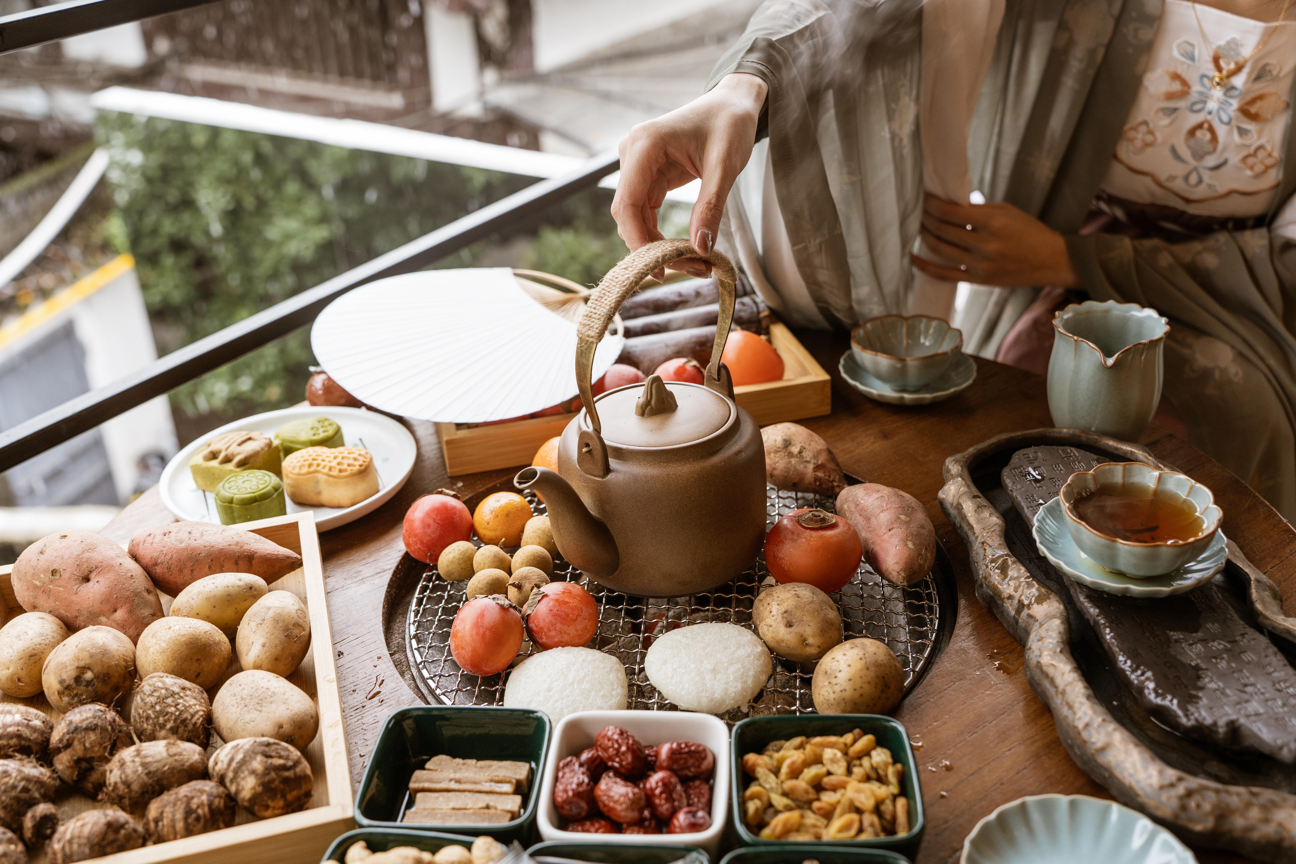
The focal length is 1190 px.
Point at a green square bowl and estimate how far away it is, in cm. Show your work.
Location: (459, 744)
Edge pixels: (360, 780), (547, 741)
Size in the image = sqrt((547 - 360)**2 + (780 - 741)**2) = 191 px
True size ~ 9.4 cm
Depth = focal length * true size / size in the image = 1190 * 9.4 / 191 = 58.6 cm
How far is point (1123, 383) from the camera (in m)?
0.745
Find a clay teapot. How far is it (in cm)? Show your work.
Location: (656, 460)
Edge pixels: (651, 245), (659, 595)
Size in the image = sqrt((659 - 651)**2 + (595 - 245)**2) = 350 px
True size ~ 19.2 cm
Depth = focal length * true size / size in the image = 1190 * 19.2 / 350 = 65.3 cm
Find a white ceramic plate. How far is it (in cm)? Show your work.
Location: (353, 432)
Edge pixels: (158, 483), (415, 447)
Size in the image = sqrt((415 - 158)**2 + (483 - 447)**2) = 260 px
True size ~ 18.4 cm
Depth = focal length * true size / size in the image = 1190 * 18.4 / 260 = 84.2 cm
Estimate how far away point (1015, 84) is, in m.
0.986
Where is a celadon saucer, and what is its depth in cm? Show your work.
Location: (1119, 580)
Edge pixels: (1036, 544), (1209, 578)
Size in the image = sqrt((1209 - 1036)**2 + (578 - 544)**2) = 176 px
True size ~ 9.3 cm
Depth = focal length * true size / size in the image = 1190 * 9.3 / 176 = 62.9 cm
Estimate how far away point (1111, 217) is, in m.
1.056
